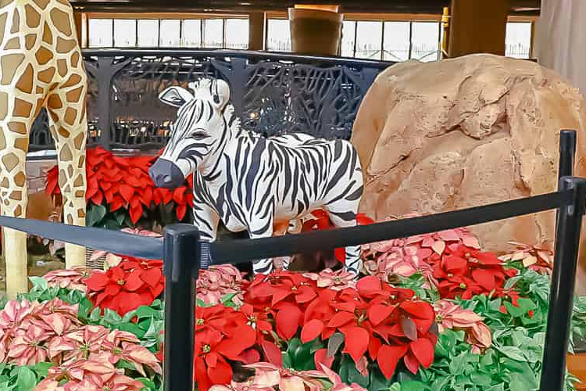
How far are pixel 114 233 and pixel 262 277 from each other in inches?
45.3

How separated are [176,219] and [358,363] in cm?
196

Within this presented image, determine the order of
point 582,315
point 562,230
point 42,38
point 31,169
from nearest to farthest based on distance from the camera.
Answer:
1. point 562,230
2. point 42,38
3. point 582,315
4. point 31,169

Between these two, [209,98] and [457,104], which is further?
[457,104]

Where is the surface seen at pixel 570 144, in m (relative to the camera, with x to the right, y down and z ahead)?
(1.09, -0.22, 3.15)

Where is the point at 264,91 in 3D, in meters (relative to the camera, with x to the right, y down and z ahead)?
(-0.24, -0.84, 5.81)

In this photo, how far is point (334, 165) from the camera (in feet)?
9.83

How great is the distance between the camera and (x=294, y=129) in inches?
231

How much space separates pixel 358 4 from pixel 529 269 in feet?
31.9

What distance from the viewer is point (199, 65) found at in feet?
18.8

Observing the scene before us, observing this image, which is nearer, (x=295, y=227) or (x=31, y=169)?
(x=295, y=227)

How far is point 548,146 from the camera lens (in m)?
3.62

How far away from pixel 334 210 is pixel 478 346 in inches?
32.8

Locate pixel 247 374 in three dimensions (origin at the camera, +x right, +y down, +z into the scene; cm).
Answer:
(-15, 55, 231)

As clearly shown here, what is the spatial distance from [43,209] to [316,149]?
1.84 metres

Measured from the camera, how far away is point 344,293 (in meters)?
2.37

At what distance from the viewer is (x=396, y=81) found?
4.14 meters

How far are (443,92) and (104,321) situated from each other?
84.1 inches

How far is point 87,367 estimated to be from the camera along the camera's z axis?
200 cm

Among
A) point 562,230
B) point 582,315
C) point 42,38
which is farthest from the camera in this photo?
point 582,315

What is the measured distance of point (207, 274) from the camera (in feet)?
9.51

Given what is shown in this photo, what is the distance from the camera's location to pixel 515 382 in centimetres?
241

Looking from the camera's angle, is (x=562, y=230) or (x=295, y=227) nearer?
(x=562, y=230)
